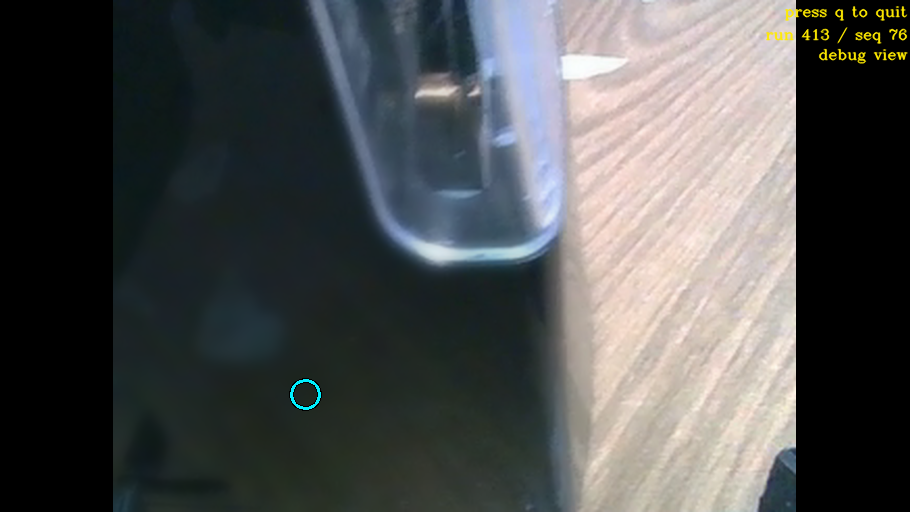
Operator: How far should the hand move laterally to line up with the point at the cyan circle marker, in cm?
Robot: Left: 0.8 centimeters
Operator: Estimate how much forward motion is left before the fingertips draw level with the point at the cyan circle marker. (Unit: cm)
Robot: 1.0 centimeters
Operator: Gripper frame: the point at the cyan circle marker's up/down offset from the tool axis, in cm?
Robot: Up: 0.9 centimeters
